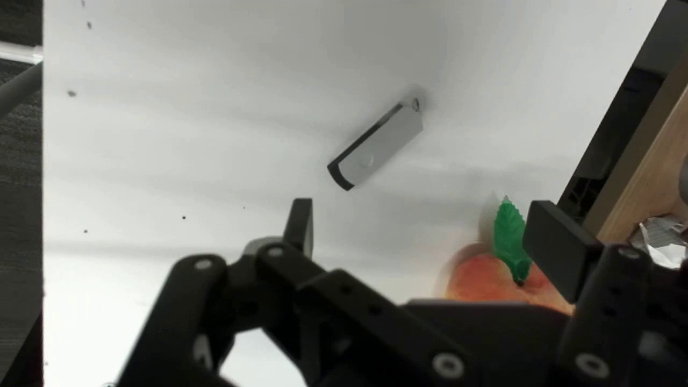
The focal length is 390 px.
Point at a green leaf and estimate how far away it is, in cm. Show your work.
Pixel: (510, 236)
Opposite edges: (501, 201), (517, 284)
Apparent span = √((517 - 501)² + (284 - 201)²) = 85 px
True span ≈ 5.0 cm
Depth = focal length × true span / apparent span = 390 × 5.0 / 85 = 22.9 cm
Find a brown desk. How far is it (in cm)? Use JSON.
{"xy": [647, 182], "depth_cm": 39.6}
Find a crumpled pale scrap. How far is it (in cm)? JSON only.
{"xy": [664, 241], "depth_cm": 40.8}
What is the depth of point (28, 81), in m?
0.65
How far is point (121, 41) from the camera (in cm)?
16.1
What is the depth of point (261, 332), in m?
0.25
